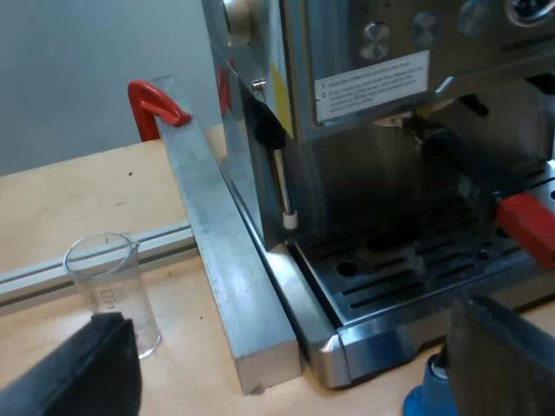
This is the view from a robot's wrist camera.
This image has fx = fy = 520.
which is nearer, the red clamp at <156, 108> or the metal holder at <414, 126>
Closer: the metal holder
How broad is the grey metal bar at <230, 260>?
5.0 centimetres, roughly.
How much distance lies between the blue tamper at <427, 397> and the espresso machine at <381, 78>, point to point?
~22.3 centimetres
Between the steam wand at <282, 173> and the drip tray at <408, 277>, how far is it?
Around 13.7 centimetres.
